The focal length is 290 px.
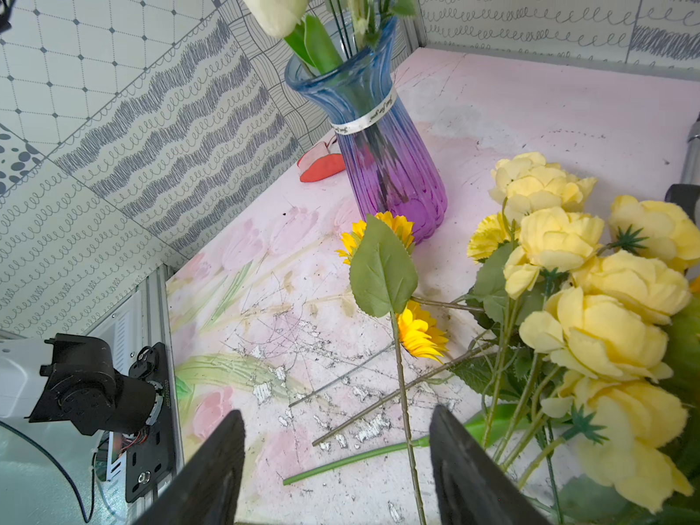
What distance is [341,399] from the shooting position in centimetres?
31.6

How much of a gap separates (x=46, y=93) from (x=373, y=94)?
50.4cm

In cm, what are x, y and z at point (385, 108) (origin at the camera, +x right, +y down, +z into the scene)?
(3.0, -12.5, 25.6)

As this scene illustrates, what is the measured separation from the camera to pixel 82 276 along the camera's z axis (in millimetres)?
556

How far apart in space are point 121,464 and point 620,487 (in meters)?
0.52

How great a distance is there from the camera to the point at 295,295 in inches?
16.38

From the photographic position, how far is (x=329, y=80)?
0.706 ft

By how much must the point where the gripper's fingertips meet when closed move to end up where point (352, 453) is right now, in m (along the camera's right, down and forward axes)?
(0.007, 0.121, 0.188)

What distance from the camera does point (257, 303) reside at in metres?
0.44

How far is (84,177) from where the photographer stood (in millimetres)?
475

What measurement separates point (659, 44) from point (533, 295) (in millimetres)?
380

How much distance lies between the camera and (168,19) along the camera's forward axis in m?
0.43

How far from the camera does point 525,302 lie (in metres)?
0.22

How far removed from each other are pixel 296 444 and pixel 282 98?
0.56 metres

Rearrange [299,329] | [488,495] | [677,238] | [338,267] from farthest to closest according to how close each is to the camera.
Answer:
[338,267] → [299,329] → [677,238] → [488,495]

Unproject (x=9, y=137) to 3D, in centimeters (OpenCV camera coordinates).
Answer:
(-50.9, -17.4, 40.4)

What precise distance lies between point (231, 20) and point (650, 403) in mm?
642

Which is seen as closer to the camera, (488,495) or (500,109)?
(488,495)

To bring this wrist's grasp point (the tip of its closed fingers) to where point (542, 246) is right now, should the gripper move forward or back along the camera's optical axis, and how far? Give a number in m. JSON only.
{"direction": "forward", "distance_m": 0.099}

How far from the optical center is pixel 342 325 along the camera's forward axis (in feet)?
1.18

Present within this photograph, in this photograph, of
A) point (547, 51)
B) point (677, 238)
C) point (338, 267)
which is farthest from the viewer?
point (547, 51)

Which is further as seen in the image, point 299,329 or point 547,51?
point 547,51

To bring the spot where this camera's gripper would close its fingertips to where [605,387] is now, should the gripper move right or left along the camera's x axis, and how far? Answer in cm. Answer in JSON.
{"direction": "right", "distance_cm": 13.7}

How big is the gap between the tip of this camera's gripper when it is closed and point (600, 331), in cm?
14.7

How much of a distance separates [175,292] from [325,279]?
0.34 meters

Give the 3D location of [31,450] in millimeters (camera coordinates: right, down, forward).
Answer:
(-556, 306, 484)

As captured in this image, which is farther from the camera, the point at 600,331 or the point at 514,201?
the point at 514,201
